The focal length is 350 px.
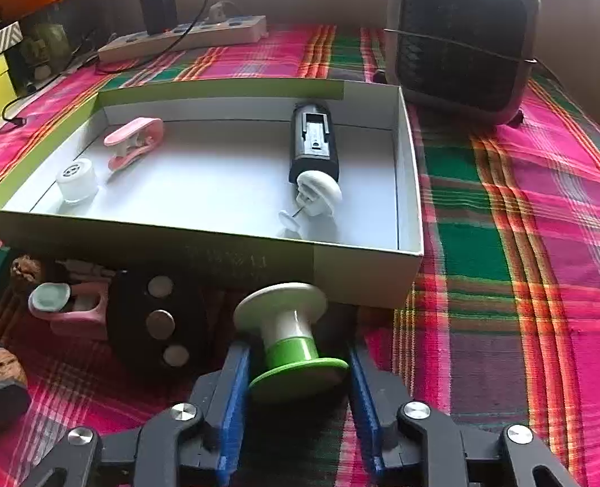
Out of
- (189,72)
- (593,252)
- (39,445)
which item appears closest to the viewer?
(39,445)

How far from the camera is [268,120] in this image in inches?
9.44

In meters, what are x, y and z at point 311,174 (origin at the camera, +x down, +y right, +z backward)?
(-0.032, 0.005, -0.158)

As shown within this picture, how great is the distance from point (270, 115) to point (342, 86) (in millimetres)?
56

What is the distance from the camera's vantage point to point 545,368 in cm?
11.6

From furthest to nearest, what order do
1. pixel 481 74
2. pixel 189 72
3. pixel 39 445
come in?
1. pixel 189 72
2. pixel 481 74
3. pixel 39 445

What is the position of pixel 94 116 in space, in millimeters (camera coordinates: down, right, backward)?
(-107, -170, -239)

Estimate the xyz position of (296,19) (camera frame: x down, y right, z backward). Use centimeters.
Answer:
(-37.4, -0.4, -49.4)

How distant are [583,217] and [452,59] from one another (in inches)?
5.72

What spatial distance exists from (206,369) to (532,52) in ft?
0.944

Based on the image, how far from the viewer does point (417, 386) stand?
118 millimetres

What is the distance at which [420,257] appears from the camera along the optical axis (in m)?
0.112

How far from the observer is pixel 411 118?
0.246m

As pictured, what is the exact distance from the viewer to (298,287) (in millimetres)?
115

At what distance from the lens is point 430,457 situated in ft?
0.197

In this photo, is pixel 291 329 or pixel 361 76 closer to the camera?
pixel 291 329

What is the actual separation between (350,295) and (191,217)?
0.095 m

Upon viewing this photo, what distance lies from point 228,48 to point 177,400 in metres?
0.414

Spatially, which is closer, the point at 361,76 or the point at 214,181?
the point at 214,181

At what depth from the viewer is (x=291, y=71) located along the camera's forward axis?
0.319m

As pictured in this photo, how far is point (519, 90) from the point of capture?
20.6cm

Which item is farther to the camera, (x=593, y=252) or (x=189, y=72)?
(x=189, y=72)

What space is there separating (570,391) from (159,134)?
28.7 cm
